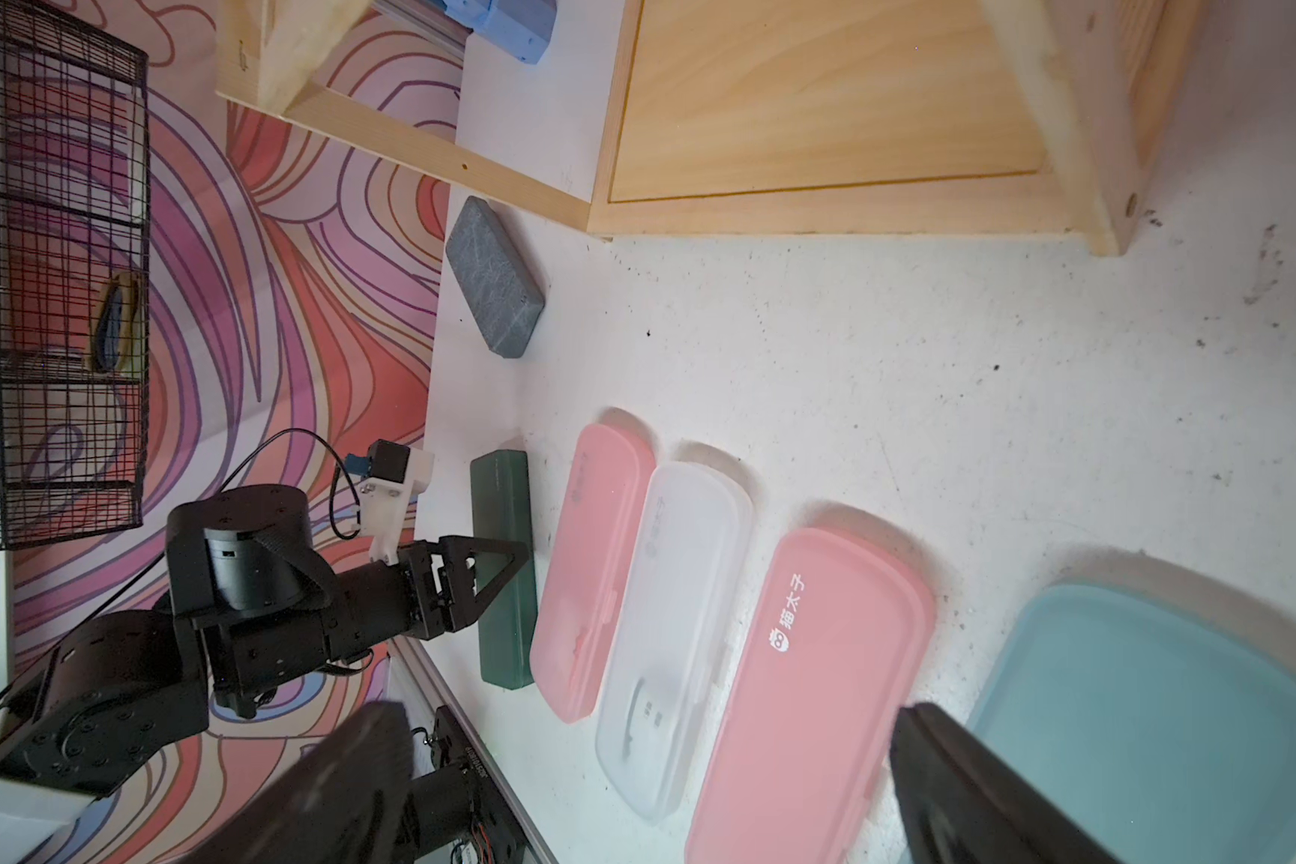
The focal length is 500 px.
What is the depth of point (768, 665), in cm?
26.0
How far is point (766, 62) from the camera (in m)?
0.259
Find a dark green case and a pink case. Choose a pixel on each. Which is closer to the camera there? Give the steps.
Dark green case: pixel (500, 470), depth ~ 46.4 cm
Pink case: pixel (615, 463), depth ~ 36.7 cm
Compare the depths: 36.7 < 46.4
Answer: pink case
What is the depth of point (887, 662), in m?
0.218
